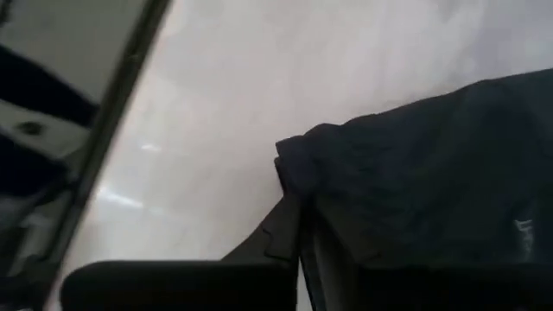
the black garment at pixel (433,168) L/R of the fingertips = Right.
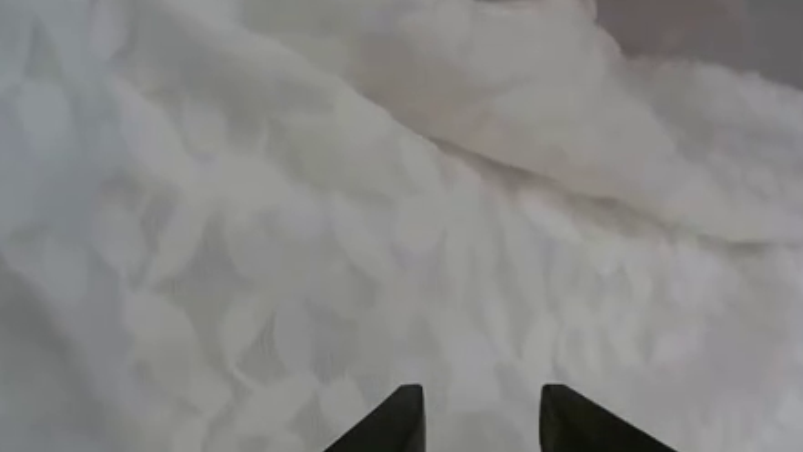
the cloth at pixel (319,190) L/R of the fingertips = Left.
